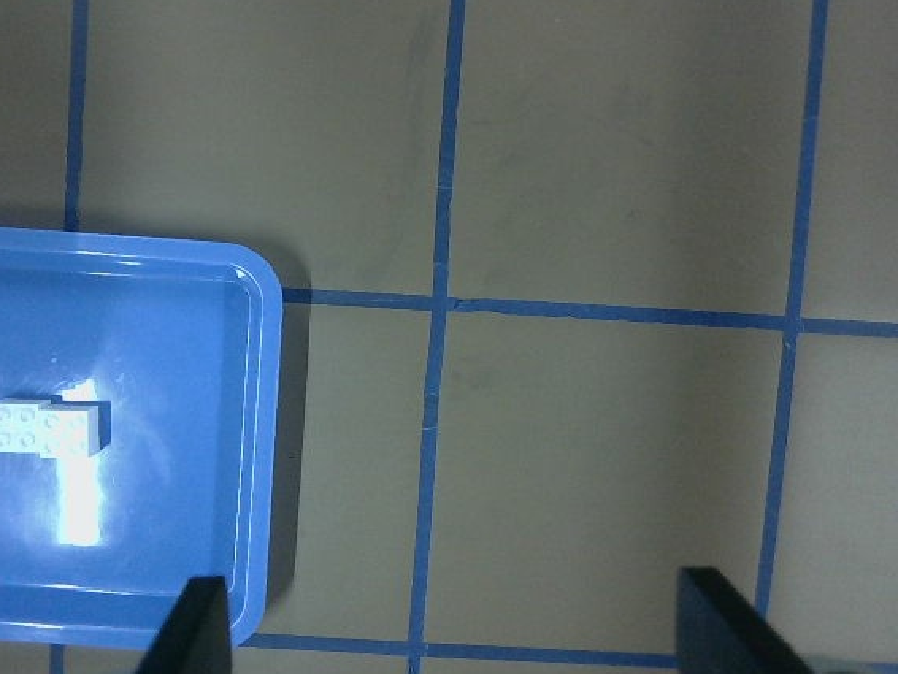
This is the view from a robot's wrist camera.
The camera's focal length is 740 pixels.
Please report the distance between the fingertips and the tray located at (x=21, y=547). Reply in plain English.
Straight-line range from the fingertips to the tray located at (x=21, y=547): 44.5 cm.
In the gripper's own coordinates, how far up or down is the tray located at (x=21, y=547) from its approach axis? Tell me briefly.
Move the gripper 13.4 cm down.
